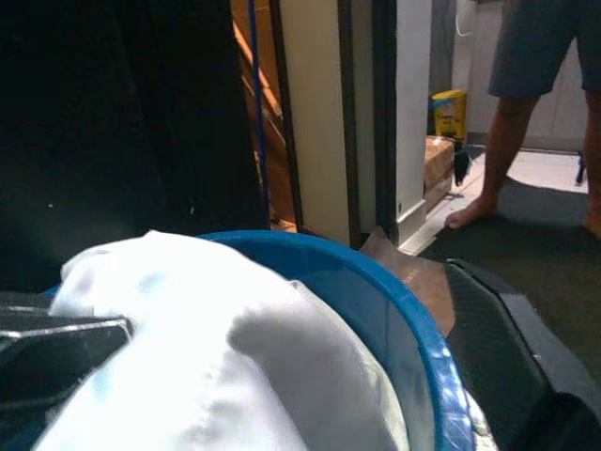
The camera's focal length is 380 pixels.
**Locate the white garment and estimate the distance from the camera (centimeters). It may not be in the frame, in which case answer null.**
(215, 358), 8.3 cm

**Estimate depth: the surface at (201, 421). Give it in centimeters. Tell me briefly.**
Around 7.7 cm.

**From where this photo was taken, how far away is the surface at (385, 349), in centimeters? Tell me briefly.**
Close to 24.9 cm.

